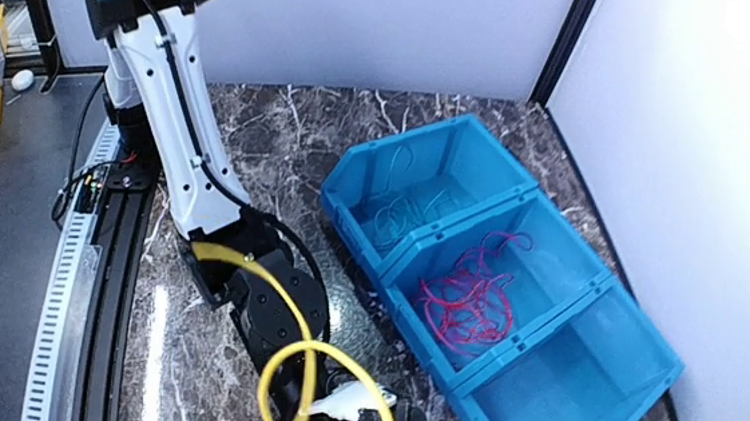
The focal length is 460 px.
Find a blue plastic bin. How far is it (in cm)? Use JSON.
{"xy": [397, 186], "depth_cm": 67.2}
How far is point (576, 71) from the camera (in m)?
0.840
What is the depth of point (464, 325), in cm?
56.1
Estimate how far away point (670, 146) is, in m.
0.598
